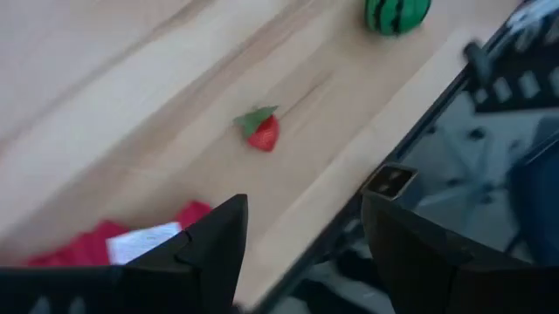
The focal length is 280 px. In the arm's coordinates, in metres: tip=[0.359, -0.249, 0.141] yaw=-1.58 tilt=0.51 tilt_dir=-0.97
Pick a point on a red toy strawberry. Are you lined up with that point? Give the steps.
Red toy strawberry: pixel (258, 123)
Spot straight below the gripper: (222, 171)
Offset right in the image ≈ 0.023 m
Offset up in the image ≈ 0.040 m
Image right, in the arm's axes = (cos(yaw), sin(yaw)) = (cos(-1.58), sin(-1.58)) = (-0.009, -1.000)
Image up, in the arm's axes = (-sin(yaw), cos(yaw)) = (1.000, -0.009)
Move = offset right * image right + offset up * image up = 0.023 * (-0.009, -1.000) + 0.040 * (1.000, -0.009) = (0.040, -0.023) m
Goal = tip + move = (0.359, -0.249) + (0.040, -0.023) = (0.399, -0.272) m
Length of the move = sqrt(0.040^2 + (-0.023)^2) = 0.046 m
Lined up (within 0.02 m)? 0.046 >= 0.02, so no
